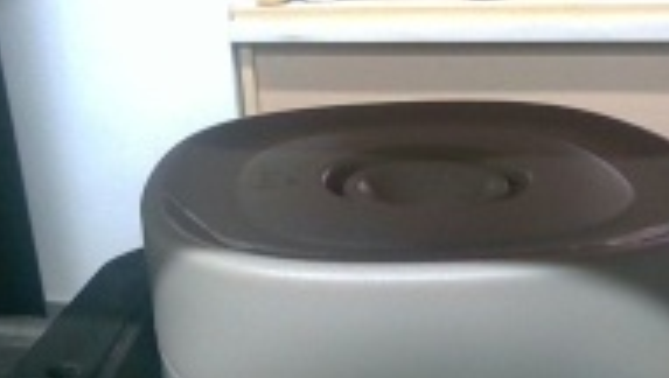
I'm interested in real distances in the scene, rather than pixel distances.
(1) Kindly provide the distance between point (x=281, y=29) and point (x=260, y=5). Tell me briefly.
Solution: About 9 cm, straight-line.
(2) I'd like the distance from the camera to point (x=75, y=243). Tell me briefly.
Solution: Close to 174 cm.
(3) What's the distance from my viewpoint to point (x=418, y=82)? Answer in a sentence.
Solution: The camera is 152 cm from point (x=418, y=82).
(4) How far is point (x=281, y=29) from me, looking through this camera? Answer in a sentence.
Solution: It's roughly 151 cm from the lens.
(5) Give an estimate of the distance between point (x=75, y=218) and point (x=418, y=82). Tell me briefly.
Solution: Around 82 cm, point to point.
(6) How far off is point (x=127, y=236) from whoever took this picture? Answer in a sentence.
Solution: It's about 171 cm away.
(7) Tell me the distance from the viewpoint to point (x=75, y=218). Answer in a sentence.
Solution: The depth is 172 cm.
